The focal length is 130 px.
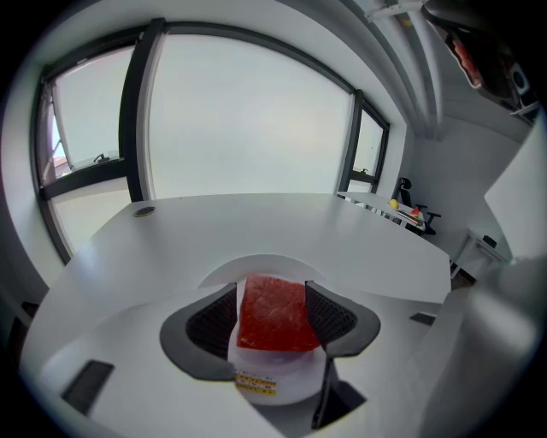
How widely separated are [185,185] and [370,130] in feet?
6.108

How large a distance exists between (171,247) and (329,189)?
1324mm

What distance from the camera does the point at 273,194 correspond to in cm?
52.9

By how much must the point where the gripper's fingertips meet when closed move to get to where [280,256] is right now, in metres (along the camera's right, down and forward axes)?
(0.002, 0.000, 0.080)

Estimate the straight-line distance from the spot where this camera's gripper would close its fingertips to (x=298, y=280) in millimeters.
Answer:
73

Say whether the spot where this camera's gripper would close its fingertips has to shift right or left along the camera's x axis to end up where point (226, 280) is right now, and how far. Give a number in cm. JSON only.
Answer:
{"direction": "left", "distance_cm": 7.1}

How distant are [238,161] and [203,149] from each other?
8.31 inches

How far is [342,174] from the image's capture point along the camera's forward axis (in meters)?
1.178

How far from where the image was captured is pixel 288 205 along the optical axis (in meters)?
0.437

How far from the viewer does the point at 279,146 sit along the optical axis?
0.807 m

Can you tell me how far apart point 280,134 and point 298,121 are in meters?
0.186

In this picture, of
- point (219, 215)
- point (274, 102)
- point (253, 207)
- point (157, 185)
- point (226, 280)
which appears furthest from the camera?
point (274, 102)

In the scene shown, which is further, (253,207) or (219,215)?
(253,207)

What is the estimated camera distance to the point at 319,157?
0.997m

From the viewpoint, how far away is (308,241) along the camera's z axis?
0.265 meters

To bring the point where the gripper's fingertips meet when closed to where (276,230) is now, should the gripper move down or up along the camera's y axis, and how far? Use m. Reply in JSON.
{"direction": "up", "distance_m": 0.032}

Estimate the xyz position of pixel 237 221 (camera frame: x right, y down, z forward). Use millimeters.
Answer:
(-89, 3, 302)

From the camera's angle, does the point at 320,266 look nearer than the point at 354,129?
Yes

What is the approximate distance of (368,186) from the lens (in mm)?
1522

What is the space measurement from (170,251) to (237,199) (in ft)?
0.926

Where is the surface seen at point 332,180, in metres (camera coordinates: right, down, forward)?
(0.589, -0.401, 1.193)

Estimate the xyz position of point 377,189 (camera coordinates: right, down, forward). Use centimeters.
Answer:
(147.5, -45.1, 152.6)

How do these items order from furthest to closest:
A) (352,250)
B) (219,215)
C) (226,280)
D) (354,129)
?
1. (354,129)
2. (219,215)
3. (352,250)
4. (226,280)

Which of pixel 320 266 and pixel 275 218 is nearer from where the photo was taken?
pixel 320 266

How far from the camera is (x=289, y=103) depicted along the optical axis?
68.7 centimetres

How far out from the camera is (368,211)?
49.5cm

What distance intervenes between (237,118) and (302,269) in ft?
2.727
